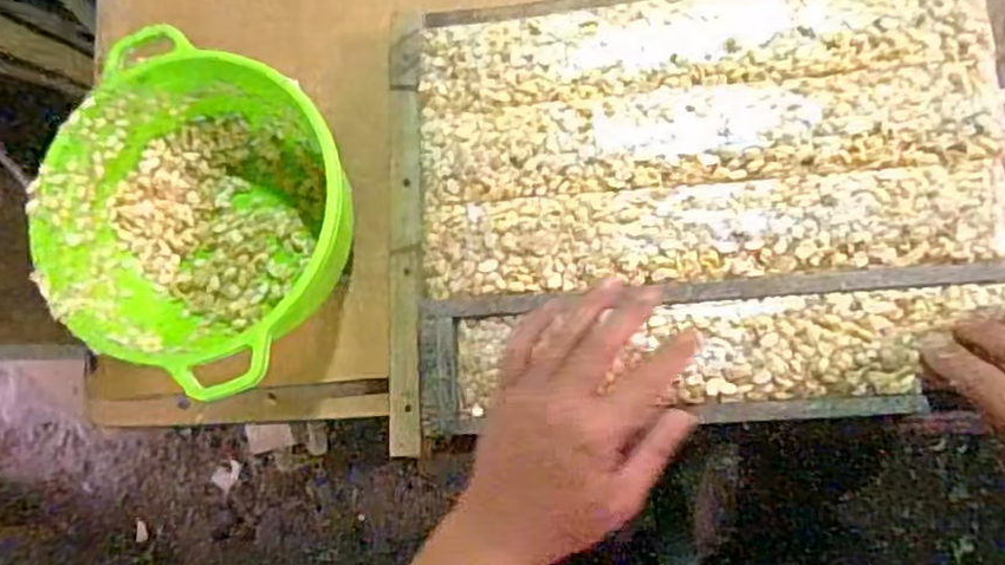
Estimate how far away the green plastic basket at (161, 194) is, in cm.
52.7
